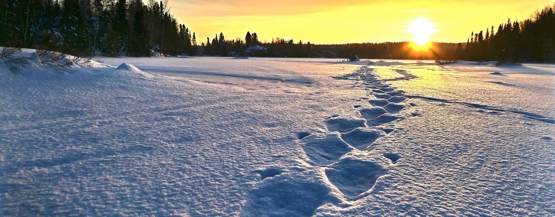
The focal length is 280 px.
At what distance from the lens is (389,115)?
298 cm

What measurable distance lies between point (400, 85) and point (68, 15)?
31355 millimetres

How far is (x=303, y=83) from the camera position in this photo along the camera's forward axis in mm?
6363

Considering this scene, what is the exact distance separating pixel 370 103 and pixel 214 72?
5.13 metres

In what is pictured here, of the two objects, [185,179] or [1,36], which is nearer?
[185,179]

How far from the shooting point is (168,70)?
26.2 feet

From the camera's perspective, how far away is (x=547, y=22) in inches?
1485

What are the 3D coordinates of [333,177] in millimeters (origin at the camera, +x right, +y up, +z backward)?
(304, -375, -1498)

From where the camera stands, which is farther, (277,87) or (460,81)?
(460,81)

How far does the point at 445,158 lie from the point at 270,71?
792 cm

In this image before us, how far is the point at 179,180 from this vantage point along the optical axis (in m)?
1.38

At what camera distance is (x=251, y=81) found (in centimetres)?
612

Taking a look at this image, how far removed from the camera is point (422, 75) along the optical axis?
1006 centimetres

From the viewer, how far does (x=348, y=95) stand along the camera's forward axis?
450 cm

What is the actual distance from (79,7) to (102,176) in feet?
114

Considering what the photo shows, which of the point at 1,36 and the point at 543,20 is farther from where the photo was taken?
the point at 543,20

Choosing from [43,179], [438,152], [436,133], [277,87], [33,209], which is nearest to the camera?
[33,209]

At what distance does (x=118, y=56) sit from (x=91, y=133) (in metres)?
30.5

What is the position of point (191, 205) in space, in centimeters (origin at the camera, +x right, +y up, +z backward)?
(-37, -41, -117)

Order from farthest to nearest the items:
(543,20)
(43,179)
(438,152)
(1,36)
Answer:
1. (543,20)
2. (1,36)
3. (438,152)
4. (43,179)

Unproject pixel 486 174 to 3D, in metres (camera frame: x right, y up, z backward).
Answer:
(1.12, -0.36, -1.49)

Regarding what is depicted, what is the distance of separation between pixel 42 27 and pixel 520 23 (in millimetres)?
64974

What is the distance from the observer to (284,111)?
3.13 metres
